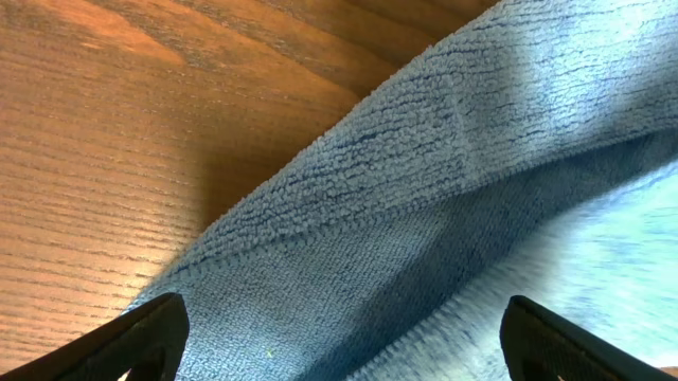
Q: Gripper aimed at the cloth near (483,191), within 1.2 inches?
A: No.
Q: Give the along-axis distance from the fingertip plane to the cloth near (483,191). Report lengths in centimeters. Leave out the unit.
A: 5.1
